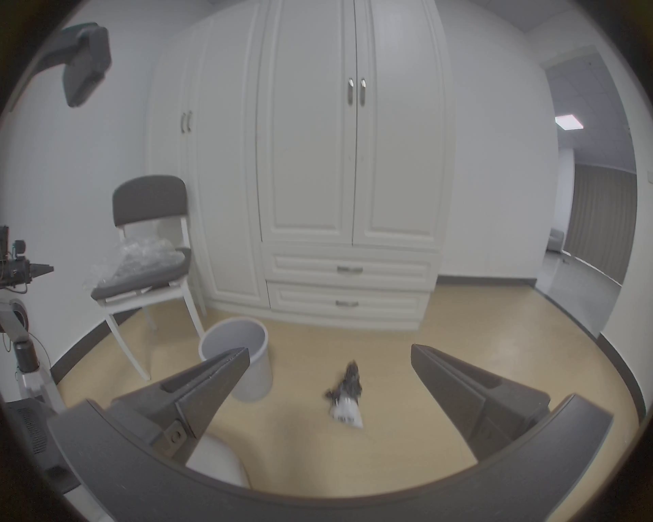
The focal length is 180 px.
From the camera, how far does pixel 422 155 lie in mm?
551

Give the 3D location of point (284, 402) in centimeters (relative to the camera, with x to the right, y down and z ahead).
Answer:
(-14.8, 49.7, 51.4)

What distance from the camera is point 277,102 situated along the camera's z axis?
0.53 metres

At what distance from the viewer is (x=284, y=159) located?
0.62 m

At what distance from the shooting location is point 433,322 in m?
0.90

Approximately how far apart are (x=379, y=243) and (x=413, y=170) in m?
0.31

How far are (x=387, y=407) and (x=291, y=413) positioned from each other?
0.33 metres

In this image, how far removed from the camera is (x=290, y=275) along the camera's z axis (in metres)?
0.79

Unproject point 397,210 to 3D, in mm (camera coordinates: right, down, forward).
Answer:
(277, -198, 645)

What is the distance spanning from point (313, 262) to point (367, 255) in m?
0.23

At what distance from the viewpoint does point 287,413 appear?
1.556ft

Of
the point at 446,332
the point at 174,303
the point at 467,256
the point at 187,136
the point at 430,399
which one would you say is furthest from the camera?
the point at 467,256

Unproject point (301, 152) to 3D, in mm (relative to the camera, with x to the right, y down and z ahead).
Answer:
(-95, -417, 603)

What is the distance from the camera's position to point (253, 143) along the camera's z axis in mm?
601

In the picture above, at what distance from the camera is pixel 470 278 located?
126.4cm

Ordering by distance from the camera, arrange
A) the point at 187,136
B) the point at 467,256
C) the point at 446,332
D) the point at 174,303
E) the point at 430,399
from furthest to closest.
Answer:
the point at 467,256, the point at 174,303, the point at 446,332, the point at 187,136, the point at 430,399

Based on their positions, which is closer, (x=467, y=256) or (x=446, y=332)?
(x=446, y=332)

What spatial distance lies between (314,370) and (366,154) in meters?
0.87

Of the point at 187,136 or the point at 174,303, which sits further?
the point at 174,303

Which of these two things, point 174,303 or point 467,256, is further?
point 467,256

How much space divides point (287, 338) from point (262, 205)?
24.80 inches

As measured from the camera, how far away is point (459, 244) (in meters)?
1.19

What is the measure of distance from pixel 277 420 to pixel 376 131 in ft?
3.49
